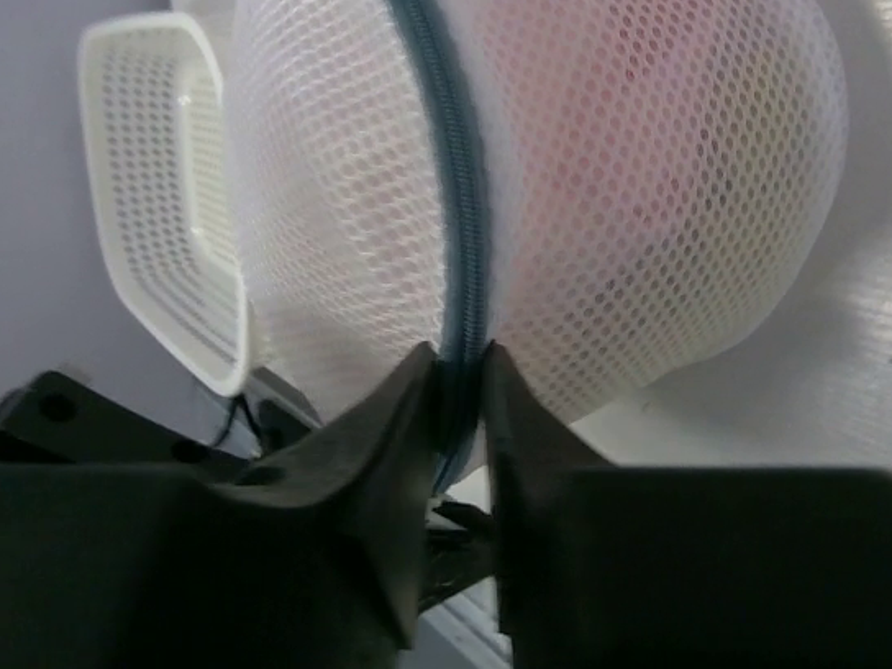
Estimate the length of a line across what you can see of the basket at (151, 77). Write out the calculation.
Actual size ≈ 24.4 cm
Edge pixels: (142, 14), (183, 365)
Size in pixels = sqrt((183 - 142)^2 + (365 - 14)^2) = 353 px
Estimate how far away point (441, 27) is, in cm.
12.2
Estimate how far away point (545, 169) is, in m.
0.13
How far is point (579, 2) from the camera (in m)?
0.13
